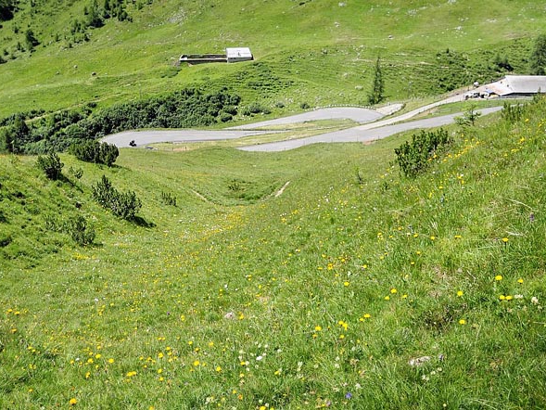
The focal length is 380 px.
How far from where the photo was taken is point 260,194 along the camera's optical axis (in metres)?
37.1

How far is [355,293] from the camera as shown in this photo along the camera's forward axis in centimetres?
705

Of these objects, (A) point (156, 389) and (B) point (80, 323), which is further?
(B) point (80, 323)

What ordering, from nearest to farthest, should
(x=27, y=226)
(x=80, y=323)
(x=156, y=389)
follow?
1. (x=156, y=389)
2. (x=80, y=323)
3. (x=27, y=226)

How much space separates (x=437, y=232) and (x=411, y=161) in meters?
6.40

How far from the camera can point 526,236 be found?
20.1 ft

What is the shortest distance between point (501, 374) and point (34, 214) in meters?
22.9

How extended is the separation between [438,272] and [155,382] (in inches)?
201

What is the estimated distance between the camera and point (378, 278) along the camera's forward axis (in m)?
7.17

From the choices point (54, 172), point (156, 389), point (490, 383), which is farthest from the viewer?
point (54, 172)

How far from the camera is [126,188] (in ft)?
101

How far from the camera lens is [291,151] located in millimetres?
60633

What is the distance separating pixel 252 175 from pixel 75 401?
131 ft

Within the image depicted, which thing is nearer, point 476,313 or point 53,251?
point 476,313

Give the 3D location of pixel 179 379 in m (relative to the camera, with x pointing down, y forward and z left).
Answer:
(2.80, 6.06, 1.50)

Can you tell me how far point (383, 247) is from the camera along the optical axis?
27.9 feet

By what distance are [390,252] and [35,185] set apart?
22.7 metres

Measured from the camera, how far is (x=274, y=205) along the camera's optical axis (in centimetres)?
2480

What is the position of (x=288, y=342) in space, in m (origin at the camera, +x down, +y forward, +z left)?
(2.20, 6.13, -0.24)

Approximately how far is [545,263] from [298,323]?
148 inches

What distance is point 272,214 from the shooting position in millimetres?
21191

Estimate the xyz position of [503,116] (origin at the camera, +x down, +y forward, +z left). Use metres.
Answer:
(-3.28, 14.57, -8.52)

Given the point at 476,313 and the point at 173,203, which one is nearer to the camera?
the point at 476,313
